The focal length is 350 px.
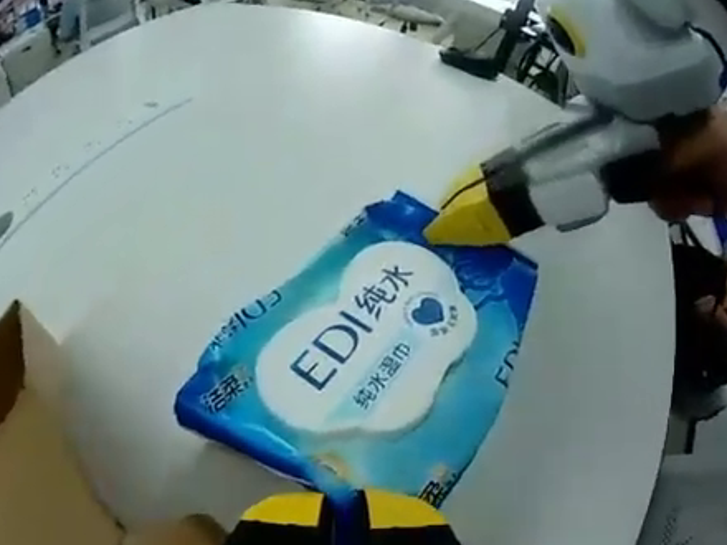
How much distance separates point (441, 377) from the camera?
0.14 metres

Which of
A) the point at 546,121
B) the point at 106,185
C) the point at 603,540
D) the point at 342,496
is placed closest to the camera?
the point at 342,496

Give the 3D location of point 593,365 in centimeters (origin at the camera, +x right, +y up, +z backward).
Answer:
(17.0, -6.0, -20.8)

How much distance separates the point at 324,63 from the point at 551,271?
37.5 cm

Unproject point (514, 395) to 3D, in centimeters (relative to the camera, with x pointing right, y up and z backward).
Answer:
(9.2, -7.1, -18.5)

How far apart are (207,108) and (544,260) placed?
0.35m

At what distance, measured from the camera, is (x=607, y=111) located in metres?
0.13

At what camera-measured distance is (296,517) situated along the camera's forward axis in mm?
75

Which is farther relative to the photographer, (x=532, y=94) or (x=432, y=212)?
(x=532, y=94)

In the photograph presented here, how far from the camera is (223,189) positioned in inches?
9.58

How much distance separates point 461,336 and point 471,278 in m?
0.03

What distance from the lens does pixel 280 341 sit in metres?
0.14

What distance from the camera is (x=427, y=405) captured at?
0.13m

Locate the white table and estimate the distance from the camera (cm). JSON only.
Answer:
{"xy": [217, 98], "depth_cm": 32.6}

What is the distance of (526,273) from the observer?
176mm

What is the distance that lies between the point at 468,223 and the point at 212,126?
0.26 metres

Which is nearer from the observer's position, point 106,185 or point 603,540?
point 603,540

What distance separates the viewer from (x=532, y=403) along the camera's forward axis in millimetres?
184
